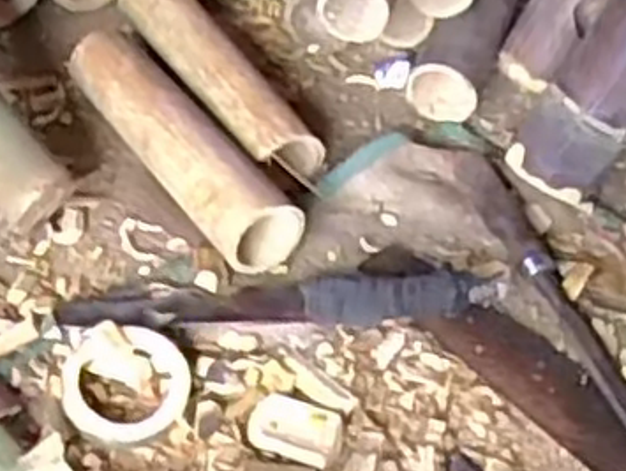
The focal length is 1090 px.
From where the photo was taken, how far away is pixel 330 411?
0.634 metres

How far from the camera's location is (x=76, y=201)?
0.728 metres

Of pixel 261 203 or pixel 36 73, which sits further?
pixel 36 73

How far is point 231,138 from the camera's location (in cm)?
72.8

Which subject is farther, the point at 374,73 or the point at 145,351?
the point at 374,73

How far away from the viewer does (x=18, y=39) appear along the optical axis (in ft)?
2.754

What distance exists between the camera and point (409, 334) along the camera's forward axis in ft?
2.240

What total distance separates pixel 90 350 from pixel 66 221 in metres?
0.119

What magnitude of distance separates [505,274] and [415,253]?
0.058 metres

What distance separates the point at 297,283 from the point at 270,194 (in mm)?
58

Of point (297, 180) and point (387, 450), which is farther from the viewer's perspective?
point (297, 180)

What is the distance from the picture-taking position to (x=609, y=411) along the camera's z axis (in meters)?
0.664

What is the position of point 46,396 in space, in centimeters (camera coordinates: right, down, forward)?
(-15.0, 9.1, 61.0)

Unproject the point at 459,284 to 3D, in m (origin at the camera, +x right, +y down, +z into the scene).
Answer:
(0.088, 0.029, 0.682)

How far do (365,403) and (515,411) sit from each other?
0.087m

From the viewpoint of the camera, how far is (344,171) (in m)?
0.772

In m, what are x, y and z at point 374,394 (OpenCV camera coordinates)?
(0.035, 0.092, 0.654)

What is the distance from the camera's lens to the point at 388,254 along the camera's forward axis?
2.402 feet

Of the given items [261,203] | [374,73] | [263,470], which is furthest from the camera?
[374,73]

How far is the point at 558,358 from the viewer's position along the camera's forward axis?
27.13 inches

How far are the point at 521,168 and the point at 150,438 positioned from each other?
330 mm

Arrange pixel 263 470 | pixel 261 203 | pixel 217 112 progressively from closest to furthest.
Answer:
pixel 263 470
pixel 261 203
pixel 217 112

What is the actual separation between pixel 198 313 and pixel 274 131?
0.141 metres
